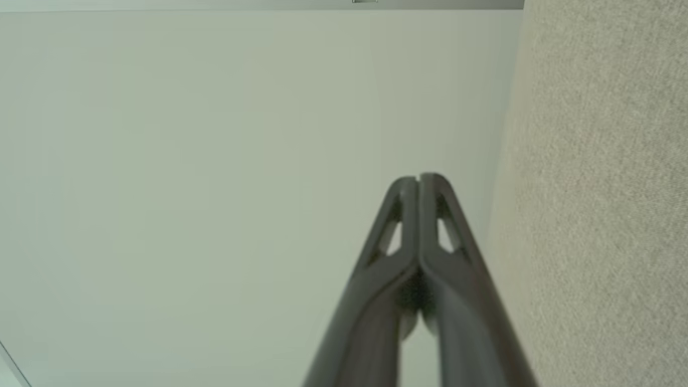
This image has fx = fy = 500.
Comparing point (644, 98) with point (25, 302), the object at greater depth is point (25, 302).
From the camera's viewpoint, the farther of point (675, 344) and point (120, 85) is point (120, 85).
As the crow flies, point (568, 121) to point (607, 88) is 0.048 meters.
The distance from the camera to point (607, 88) is 0.227 meters.
distance from point (120, 85) to point (25, 302) is roughly 0.501 meters
The estimated depth of point (599, 334) from the camera is 0.247 meters.
Looking through the camera, point (568, 121) is about 0.274 meters away.
